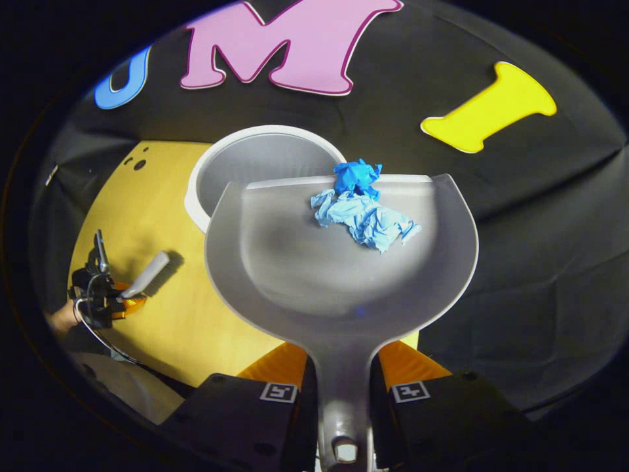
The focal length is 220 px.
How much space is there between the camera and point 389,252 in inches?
6.27

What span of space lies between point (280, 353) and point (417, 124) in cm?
44.9

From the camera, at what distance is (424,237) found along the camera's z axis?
15.6 cm

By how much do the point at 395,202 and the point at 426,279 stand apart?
8.0cm

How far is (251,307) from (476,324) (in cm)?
90.2

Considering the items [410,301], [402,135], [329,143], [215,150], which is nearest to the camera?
[410,301]

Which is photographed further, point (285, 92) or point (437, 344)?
point (437, 344)

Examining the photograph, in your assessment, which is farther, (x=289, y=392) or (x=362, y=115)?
(x=362, y=115)

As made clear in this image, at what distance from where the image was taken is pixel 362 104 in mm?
310

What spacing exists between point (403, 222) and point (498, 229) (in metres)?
0.67

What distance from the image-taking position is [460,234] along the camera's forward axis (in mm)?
132

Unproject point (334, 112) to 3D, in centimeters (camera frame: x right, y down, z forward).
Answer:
(3.1, -27.8, 34.6)

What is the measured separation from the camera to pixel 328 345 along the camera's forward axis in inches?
4.39

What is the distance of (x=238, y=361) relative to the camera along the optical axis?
0.34m

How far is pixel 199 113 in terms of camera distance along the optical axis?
38.1cm

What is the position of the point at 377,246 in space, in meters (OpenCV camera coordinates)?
(0.050, 0.009, 0.160)

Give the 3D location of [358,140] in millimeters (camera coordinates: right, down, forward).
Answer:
(93, -245, 419)

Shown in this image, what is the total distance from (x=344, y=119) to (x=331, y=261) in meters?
0.35

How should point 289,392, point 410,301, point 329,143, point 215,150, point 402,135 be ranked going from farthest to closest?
point 402,135 → point 329,143 → point 215,150 → point 410,301 → point 289,392

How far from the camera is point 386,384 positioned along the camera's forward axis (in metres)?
0.07

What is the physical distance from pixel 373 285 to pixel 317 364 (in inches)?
3.26

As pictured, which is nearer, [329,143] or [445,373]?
[445,373]

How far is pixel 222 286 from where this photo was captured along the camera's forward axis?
0.13 metres
